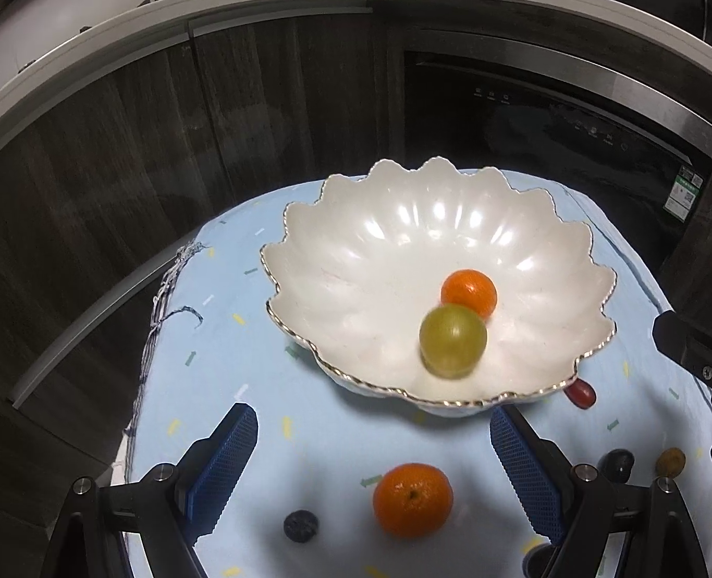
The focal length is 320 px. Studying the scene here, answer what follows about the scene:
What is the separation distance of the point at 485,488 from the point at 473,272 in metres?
0.158

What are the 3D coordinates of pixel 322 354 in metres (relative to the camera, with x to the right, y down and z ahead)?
(-0.021, 0.041, 0.196)

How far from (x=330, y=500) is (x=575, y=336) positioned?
0.209 metres

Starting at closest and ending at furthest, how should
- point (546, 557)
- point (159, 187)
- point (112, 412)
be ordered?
1. point (546, 557)
2. point (159, 187)
3. point (112, 412)

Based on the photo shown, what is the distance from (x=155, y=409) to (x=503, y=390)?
0.894 feet

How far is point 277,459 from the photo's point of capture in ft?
0.628

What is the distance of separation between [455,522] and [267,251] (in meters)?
0.235

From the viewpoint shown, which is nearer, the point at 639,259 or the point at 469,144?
the point at 639,259

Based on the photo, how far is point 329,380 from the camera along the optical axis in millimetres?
233

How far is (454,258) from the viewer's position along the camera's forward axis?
31.0 centimetres

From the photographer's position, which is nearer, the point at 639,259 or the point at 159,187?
the point at 639,259

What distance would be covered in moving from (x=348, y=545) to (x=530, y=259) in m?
0.293

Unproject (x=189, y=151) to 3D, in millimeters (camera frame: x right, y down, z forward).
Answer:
(-256, -217, 414)

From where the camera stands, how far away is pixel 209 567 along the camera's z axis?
132 millimetres

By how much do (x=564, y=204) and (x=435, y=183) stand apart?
0.203m

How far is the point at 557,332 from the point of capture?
218mm

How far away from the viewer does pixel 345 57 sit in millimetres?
498

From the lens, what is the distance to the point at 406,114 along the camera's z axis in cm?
62.7

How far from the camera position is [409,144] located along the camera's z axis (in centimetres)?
67.3

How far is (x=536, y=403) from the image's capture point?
0.660ft

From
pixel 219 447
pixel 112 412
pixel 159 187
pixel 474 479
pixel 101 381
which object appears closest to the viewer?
pixel 219 447

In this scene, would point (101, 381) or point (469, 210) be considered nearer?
point (469, 210)

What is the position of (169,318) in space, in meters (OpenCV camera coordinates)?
(-0.189, 0.025, 0.283)
